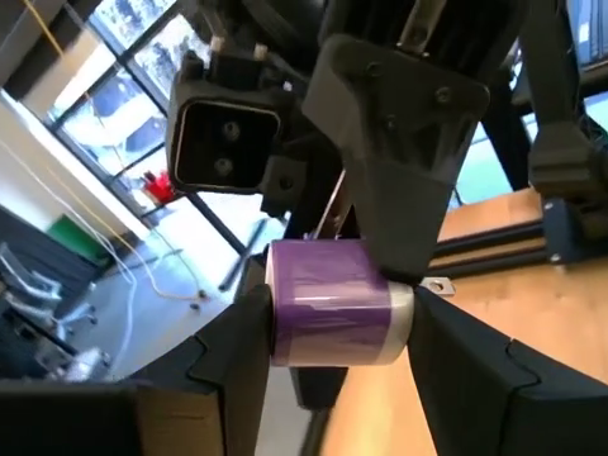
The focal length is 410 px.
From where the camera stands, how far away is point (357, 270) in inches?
4.02

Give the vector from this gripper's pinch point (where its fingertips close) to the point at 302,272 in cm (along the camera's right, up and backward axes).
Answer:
(-0.9, 0.9, 1.0)

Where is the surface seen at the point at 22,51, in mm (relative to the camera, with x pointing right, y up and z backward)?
(-2504, 1570, -3585)

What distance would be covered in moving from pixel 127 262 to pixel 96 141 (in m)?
1.400

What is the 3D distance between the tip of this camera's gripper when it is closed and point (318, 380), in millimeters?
43

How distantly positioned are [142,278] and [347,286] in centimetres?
442.0

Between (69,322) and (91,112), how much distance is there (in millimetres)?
2092

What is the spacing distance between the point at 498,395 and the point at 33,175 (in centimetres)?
502.9

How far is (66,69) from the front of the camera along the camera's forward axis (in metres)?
3.785

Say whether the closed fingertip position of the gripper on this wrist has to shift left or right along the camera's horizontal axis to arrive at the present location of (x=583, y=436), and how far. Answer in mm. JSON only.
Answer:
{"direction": "right", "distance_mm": 24}

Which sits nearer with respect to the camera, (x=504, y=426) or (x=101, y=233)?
(x=504, y=426)

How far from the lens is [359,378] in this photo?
60.2 cm

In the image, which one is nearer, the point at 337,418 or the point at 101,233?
the point at 337,418

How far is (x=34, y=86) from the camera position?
3955 millimetres

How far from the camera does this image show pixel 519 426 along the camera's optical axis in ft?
0.191

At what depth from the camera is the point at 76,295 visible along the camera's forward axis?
4.142 m

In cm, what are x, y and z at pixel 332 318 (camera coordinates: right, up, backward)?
(0.7, -2.1, -9.4)

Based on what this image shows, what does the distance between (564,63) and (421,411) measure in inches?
16.78

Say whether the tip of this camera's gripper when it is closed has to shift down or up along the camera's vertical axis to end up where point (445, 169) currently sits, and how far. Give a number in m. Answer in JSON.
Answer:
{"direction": "up", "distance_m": 0.038}

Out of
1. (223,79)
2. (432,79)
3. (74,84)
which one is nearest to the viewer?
(432,79)

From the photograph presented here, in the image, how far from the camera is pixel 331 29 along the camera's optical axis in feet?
0.443

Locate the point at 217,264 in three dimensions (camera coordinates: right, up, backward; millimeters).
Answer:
(-717, -298, -3377)

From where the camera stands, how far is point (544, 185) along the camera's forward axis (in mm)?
483

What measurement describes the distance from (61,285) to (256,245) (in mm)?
2223

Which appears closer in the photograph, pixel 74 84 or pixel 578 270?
pixel 578 270

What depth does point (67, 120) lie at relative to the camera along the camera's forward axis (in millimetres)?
4203

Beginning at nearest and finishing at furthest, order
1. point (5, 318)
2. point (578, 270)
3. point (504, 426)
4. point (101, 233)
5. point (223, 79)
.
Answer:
point (504, 426) → point (223, 79) → point (578, 270) → point (5, 318) → point (101, 233)
